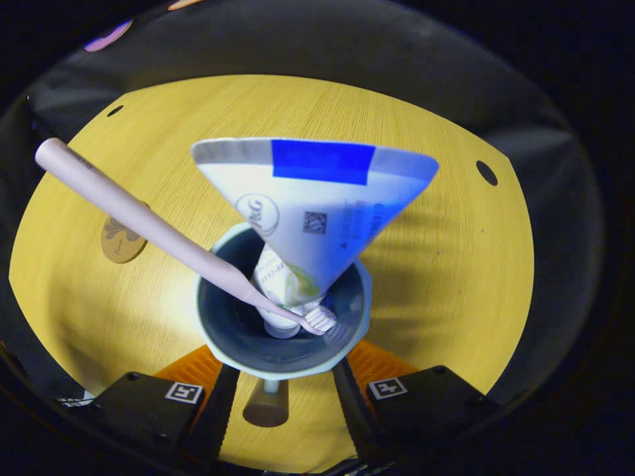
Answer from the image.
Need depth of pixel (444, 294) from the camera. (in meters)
0.186 m.
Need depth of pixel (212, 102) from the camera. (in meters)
0.252 m.
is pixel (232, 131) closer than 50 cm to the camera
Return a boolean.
True
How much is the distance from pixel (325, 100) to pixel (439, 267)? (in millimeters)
310 mm.
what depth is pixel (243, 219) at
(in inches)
7.4 in.
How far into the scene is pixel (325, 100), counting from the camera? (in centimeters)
27.4 cm.
